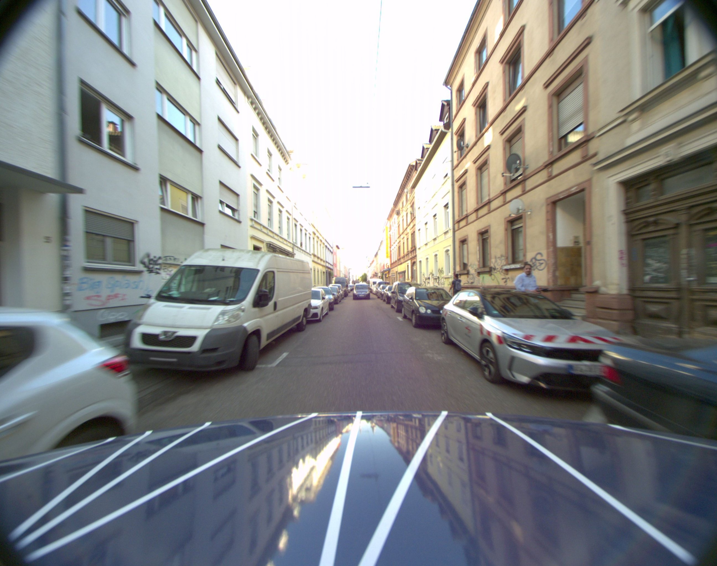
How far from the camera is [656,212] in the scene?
5273 mm

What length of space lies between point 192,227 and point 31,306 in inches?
198

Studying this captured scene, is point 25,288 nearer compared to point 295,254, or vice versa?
point 25,288

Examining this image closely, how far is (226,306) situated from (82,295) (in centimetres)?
330

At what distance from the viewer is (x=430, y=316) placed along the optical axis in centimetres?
816

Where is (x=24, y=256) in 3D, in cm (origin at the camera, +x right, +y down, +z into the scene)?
(-577, -51, 433)

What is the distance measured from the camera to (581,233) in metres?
7.91

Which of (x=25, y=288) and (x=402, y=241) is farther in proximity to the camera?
(x=402, y=241)

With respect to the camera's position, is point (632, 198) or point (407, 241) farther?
point (407, 241)

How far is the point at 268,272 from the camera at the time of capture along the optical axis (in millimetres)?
5655

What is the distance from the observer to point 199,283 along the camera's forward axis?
19.4 feet

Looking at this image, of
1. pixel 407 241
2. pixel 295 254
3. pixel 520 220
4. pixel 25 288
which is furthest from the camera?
pixel 407 241

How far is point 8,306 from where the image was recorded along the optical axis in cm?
423

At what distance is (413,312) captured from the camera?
8.81 meters

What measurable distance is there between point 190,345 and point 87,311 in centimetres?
339

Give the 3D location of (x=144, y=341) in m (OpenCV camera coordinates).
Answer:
(-3.41, 0.89, 3.99)

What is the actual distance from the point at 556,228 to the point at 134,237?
12.0 meters

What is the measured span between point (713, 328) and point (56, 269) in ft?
39.7

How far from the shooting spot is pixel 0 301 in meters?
4.21

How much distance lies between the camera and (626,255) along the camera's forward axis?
19.2 ft

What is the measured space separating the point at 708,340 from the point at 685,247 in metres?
1.77

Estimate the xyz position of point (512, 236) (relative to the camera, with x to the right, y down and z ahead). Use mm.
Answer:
(6275, -2011, 10357)

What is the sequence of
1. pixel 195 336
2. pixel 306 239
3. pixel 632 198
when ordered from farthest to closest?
1. pixel 306 239
2. pixel 632 198
3. pixel 195 336
